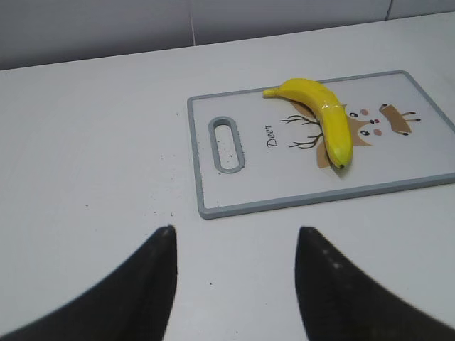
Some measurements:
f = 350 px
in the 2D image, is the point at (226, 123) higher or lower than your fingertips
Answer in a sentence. In the 2D image, the point at (226, 123) appears higher than the fingertips.
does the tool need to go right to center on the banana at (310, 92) yes
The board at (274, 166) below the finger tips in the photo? No.
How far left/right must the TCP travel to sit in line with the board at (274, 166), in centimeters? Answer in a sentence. With respect to the gripper tips, the lateral displacement of the board at (274, 166) is 5.4 cm right.
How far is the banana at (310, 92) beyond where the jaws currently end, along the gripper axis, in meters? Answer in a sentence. Only counting the approach direction, the banana at (310, 92) is forward of the fingertip plane by 0.411 m.
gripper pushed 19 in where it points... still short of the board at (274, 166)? no
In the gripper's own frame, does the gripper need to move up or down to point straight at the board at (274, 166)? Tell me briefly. Move down.
